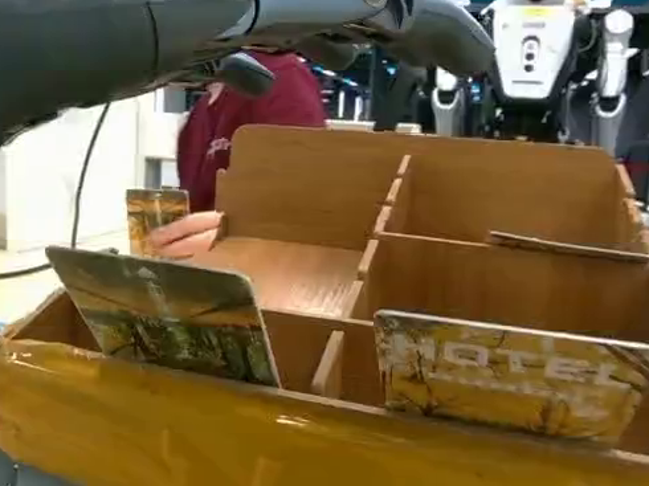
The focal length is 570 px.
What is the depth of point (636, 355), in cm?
10.4
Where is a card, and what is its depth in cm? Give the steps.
Position in the image: (551, 383)
Endpoints: (379, 362), (641, 397)
Apparent span = √((641 − 379)² + (397 − 362)²) = 264 px
Physical span ≈ 5.4 cm
Distance from the camera = focal length × physical span ÷ apparent span = 570 × 5.4 ÷ 264 = 11.7 cm
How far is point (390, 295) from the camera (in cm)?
22.1
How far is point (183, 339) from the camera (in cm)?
15.1
